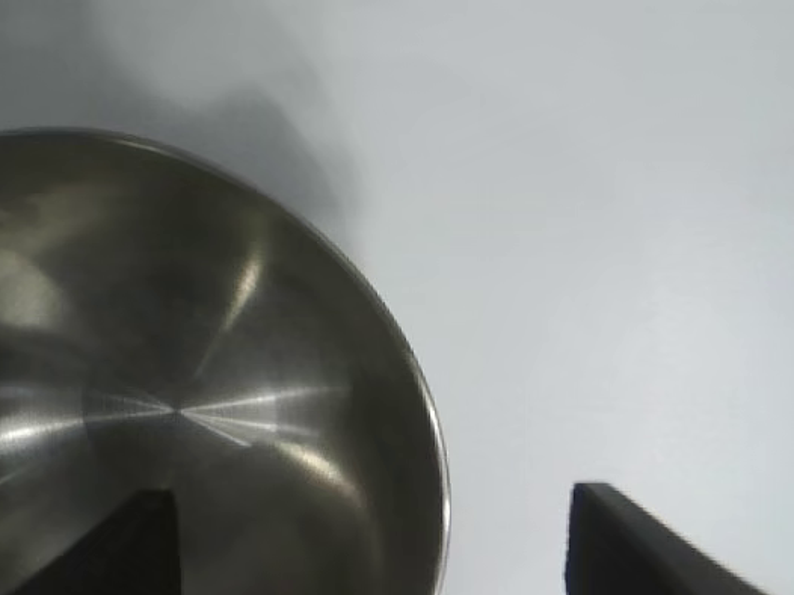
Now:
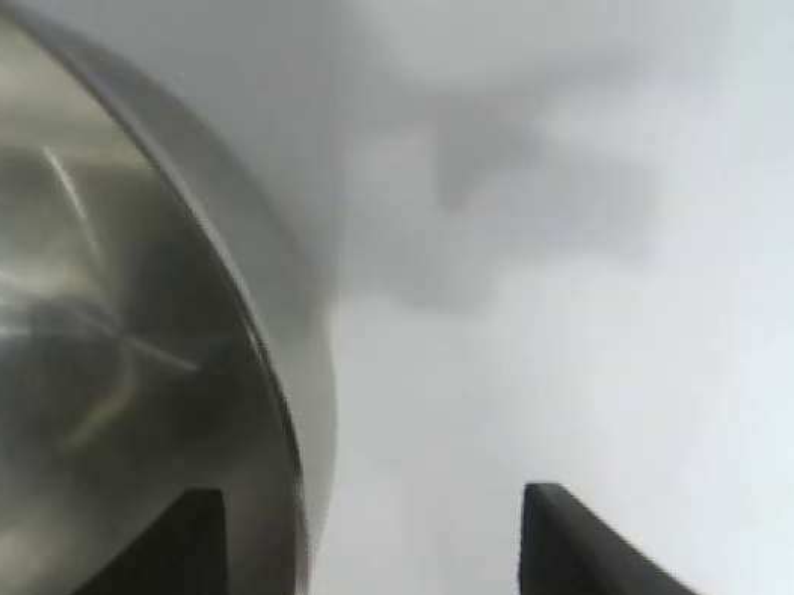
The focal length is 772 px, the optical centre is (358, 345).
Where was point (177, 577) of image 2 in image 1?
on the gripper
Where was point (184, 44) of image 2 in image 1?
out of view
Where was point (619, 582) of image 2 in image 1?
on the gripper
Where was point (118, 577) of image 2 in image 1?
on the gripper
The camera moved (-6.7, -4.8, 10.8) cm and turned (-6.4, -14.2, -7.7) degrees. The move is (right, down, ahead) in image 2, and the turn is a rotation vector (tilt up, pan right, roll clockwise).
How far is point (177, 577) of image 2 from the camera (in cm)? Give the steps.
Same point in image 1: it moves with the camera, so can't triangulate
Estimated depth ≈ 9.4 cm
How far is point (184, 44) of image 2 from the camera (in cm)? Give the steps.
Same point in image 1: out of view, so can't triangulate
Estimated depth ≈ 19.6 cm
